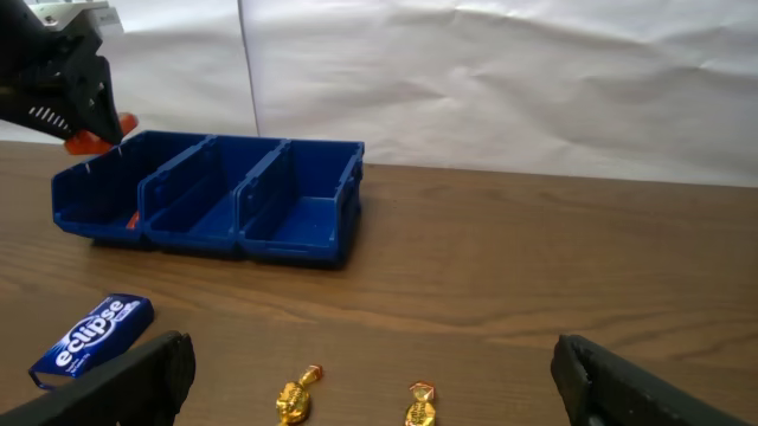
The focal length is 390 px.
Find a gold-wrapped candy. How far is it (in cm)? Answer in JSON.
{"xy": [293, 401], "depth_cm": 25.6}
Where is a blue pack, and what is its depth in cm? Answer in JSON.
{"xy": [107, 331], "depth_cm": 28.8}
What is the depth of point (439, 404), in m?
0.269
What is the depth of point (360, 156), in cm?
44.1
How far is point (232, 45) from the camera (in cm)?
54.8
